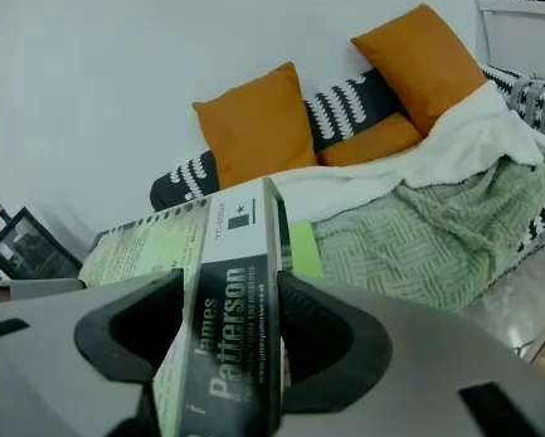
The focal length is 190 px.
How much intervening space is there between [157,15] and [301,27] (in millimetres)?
523

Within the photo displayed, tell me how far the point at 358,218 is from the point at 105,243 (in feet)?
1.803

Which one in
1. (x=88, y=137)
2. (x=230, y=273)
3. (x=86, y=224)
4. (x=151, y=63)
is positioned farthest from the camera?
(x=86, y=224)

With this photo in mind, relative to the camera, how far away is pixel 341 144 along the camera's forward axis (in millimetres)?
641

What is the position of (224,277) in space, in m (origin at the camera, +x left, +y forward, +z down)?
(0.027, 0.110, 0.036)

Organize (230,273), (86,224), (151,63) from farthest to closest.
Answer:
(86,224) > (151,63) > (230,273)

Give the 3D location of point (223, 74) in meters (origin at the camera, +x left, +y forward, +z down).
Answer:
(0.158, 0.537, -0.512)

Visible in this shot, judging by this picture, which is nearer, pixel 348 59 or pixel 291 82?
pixel 291 82

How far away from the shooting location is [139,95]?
1.723 feet

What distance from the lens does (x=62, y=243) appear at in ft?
3.692

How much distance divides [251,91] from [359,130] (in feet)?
1.389

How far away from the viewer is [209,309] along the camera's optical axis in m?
0.108

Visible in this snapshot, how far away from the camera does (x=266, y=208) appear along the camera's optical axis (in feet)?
0.410

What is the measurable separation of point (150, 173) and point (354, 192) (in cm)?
86.8

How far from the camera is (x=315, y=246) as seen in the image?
1.591 feet

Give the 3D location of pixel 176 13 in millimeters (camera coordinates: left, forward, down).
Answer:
(294, 352, -694)

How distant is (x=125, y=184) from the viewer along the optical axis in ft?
2.627

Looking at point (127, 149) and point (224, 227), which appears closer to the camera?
point (224, 227)

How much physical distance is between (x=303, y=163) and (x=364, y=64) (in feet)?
1.597

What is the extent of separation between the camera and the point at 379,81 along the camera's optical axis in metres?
0.559

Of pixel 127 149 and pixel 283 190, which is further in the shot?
pixel 127 149

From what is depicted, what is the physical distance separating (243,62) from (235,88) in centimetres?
15.0

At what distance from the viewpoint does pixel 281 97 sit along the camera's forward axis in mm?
494
